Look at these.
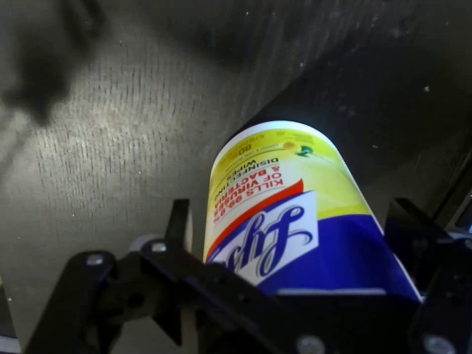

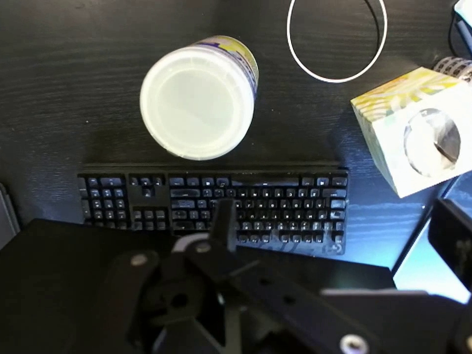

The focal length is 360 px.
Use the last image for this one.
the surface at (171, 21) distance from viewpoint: 51.5 cm
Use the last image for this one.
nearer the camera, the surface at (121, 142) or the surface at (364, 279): The surface at (364, 279)
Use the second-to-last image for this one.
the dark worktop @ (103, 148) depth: 28.2 cm
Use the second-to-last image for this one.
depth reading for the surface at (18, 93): 25.8 cm
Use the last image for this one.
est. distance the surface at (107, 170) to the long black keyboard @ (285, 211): 28.8 cm
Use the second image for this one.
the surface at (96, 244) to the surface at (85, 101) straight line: 21.6 cm
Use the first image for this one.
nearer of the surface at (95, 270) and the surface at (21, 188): The surface at (95, 270)
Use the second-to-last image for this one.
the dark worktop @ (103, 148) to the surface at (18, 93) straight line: 7.0 cm
